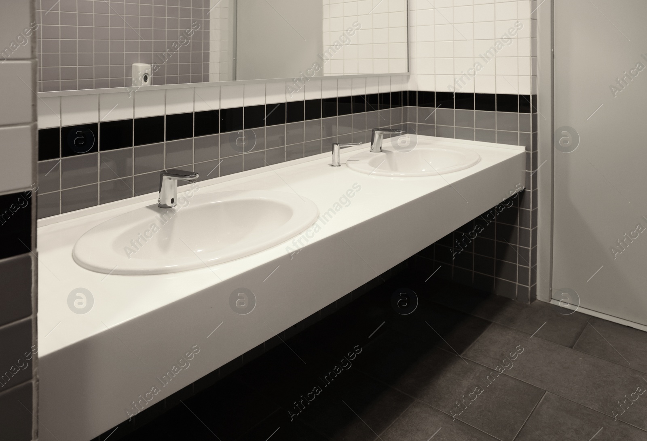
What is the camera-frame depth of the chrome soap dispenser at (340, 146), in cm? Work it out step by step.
Edge pixels: (332, 144), (363, 143)
Actual size across the line of sight: about 13.0 cm
Size in pixels = sqrt((363 - 332)^2 + (144 - 143)^2) = 31 px
Focal length: about 490 px
Depth = focal length * actual size / size in pixels = 490 * 13.0 / 31 = 205.5 cm
